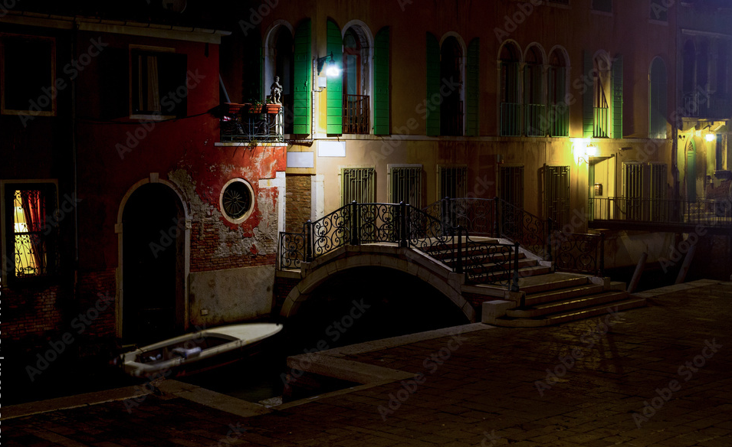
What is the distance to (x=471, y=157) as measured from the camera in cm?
2139

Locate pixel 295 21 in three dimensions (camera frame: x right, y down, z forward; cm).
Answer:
(-158, -451, 1862)

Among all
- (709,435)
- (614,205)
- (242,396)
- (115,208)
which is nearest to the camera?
(709,435)

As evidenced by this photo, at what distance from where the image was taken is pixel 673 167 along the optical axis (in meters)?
26.8

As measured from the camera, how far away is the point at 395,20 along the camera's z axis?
19.8 m

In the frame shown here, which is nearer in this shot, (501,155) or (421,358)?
(421,358)

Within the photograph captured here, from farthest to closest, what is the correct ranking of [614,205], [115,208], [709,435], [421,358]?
[614,205] > [115,208] > [421,358] > [709,435]

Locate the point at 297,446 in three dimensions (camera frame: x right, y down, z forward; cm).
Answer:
(-63, 206, 770)

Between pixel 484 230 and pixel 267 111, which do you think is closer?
pixel 267 111

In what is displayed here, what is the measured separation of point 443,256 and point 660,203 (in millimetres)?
12583

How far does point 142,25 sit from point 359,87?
217 inches

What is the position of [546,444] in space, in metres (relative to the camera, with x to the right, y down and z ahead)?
(1.65, 2.02, 7.63)

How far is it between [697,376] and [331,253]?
351 inches

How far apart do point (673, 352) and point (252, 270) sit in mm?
9746

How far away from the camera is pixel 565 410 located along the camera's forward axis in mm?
8725

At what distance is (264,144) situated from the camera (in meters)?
18.2

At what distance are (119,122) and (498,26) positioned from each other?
414 inches

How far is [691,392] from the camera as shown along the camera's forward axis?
9.42 m

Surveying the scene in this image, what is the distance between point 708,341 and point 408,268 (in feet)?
18.5

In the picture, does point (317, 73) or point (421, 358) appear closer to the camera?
point (421, 358)

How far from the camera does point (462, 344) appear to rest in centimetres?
1208

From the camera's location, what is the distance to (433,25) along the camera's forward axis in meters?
20.5

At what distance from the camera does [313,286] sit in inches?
718
